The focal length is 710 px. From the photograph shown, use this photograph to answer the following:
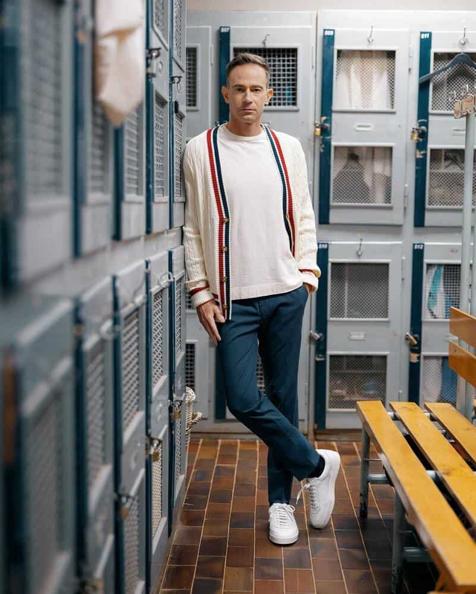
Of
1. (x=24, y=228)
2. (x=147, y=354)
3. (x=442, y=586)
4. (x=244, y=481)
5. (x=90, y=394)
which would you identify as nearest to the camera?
(x=24, y=228)

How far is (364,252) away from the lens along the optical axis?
411 cm

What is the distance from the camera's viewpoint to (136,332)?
2.08 meters

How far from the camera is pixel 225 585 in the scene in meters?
2.64

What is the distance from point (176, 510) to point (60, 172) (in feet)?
6.74

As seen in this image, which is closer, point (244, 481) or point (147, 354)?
point (147, 354)

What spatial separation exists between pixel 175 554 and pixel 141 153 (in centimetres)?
168

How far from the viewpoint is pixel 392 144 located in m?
4.04

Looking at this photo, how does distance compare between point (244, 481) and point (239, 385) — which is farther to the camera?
point (244, 481)

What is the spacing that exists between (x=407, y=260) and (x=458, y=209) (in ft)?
1.34

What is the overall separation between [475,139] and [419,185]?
1.26 feet

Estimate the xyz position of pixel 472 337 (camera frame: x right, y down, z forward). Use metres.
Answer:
(0.96, 0.17, 2.90)

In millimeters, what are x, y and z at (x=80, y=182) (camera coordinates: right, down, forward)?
(-320, -233, 1438)

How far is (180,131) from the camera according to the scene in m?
3.04

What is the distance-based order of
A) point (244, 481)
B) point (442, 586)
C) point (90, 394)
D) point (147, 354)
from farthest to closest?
point (244, 481), point (147, 354), point (442, 586), point (90, 394)

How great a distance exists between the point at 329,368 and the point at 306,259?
136 cm

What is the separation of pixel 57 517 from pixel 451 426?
1.96 metres

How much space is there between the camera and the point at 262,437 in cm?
293

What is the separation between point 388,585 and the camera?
2.65 meters

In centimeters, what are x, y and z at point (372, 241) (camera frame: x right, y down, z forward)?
(79, -33, 412)

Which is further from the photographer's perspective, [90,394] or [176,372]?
[176,372]

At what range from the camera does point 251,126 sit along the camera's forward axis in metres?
2.91

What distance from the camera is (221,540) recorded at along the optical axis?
3.02 metres
